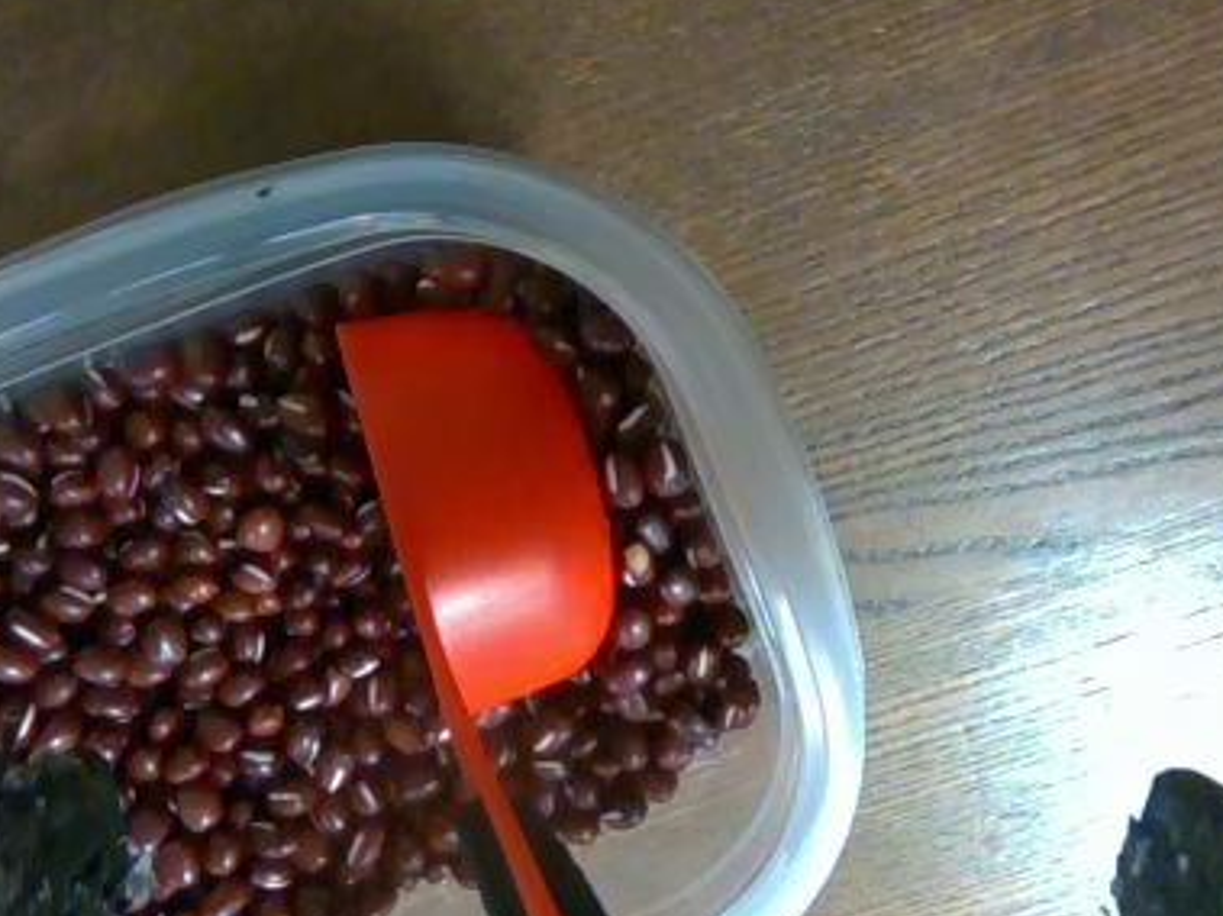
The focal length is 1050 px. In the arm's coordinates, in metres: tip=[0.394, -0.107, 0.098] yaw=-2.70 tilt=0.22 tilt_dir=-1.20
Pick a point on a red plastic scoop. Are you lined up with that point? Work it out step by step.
Red plastic scoop: pixel (495, 511)
Spot straight below the gripper: (634, 583)
Offset right in the image ≈ -0.019 m
Offset up in the image ≈ 0.014 m
Image right, in the arm's axes = (cos(yaw), sin(yaw)) = (cos(-2.70), sin(-2.70)) = (-0.904, -0.427)
Image up, in the arm's axes = (-sin(yaw), cos(yaw)) = (0.427, -0.904)
Move = offset right × image right + offset up × image up = -0.019 × (-0.904, -0.427) + 0.014 × (0.427, -0.904) = (0.023, -0.005) m
Target = tip + move = (0.394, -0.107) + (0.023, -0.005) = (0.417, -0.112) m
Length of the move = √(0.023² + (-0.005)²) = 0.024 m
Lined up (within 0.02 m)? 0.024 ≥ 0.02, so no
